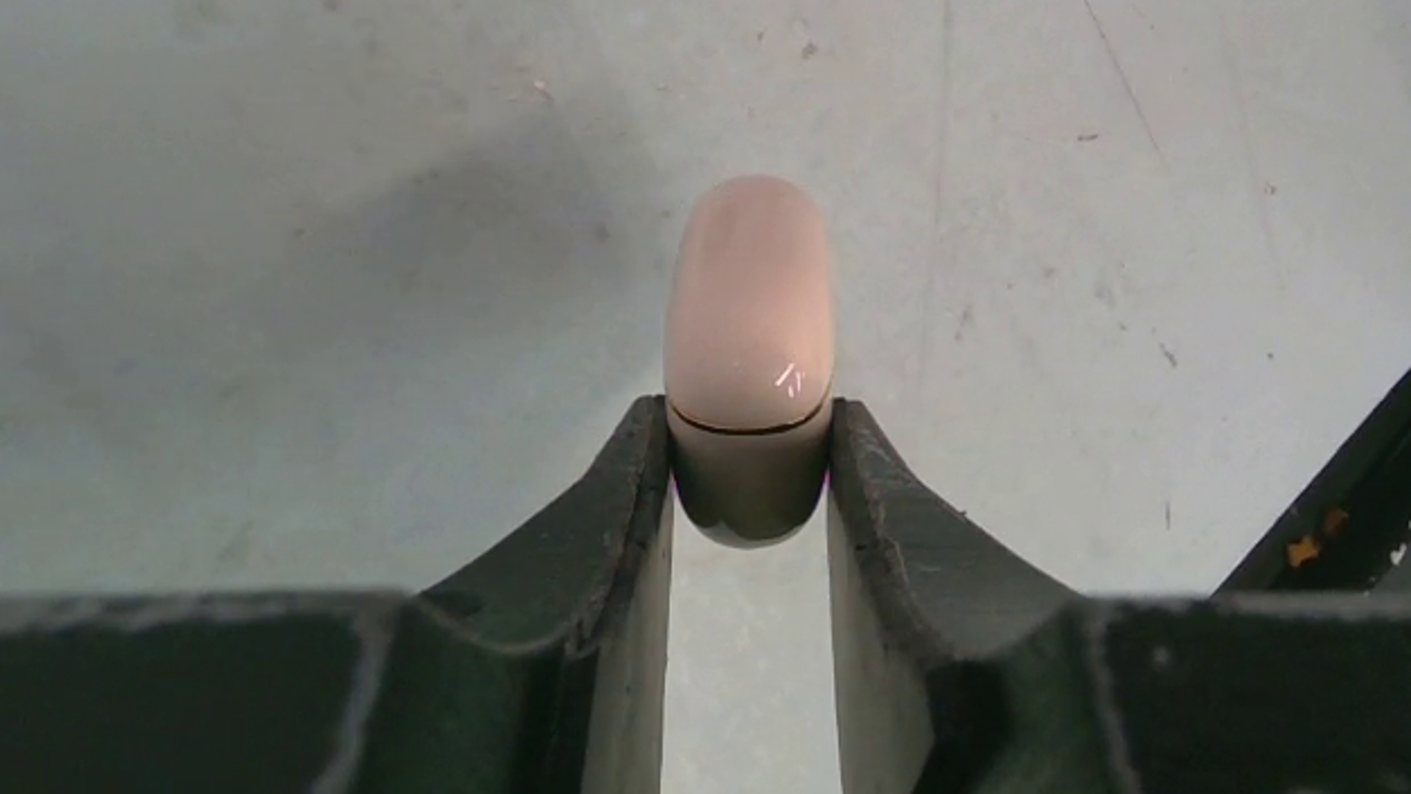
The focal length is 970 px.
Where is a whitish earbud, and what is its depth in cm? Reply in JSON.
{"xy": [751, 305], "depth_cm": 12.6}
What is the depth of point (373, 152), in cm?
17.1
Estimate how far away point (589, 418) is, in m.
0.184
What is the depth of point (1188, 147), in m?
0.250
